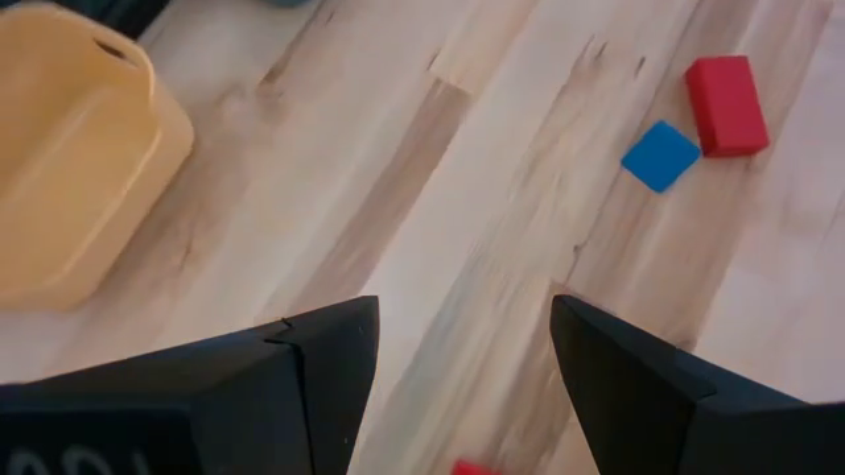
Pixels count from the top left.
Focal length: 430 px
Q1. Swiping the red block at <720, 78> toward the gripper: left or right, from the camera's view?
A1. left

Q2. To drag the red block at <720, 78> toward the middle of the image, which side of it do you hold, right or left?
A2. left

